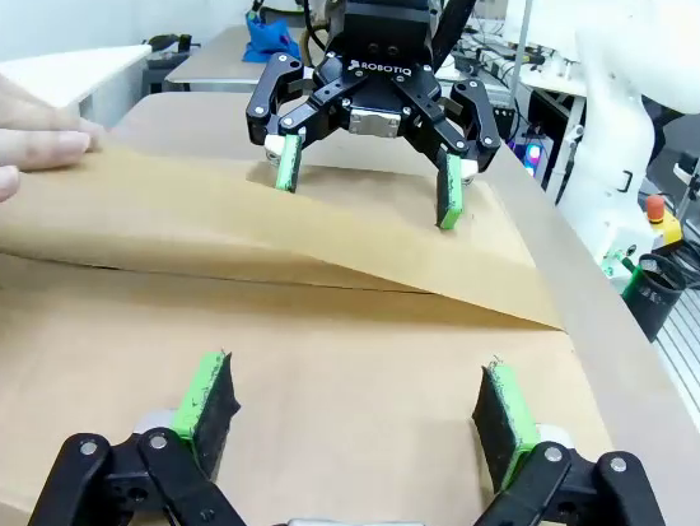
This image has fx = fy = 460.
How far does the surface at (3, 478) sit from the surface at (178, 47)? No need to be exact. Approximately 285 cm.
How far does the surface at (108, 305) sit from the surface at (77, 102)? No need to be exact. Approximately 78 cm.
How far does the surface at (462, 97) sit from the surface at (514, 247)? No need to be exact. Approximately 10 cm.
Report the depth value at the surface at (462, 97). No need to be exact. About 28 cm from the camera.
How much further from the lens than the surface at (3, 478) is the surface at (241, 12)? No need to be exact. It's 249 cm farther away.
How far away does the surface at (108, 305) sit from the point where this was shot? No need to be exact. I'd say 18 cm.
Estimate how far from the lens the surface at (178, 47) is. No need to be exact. 243 cm.
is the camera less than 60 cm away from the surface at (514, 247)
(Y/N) Y
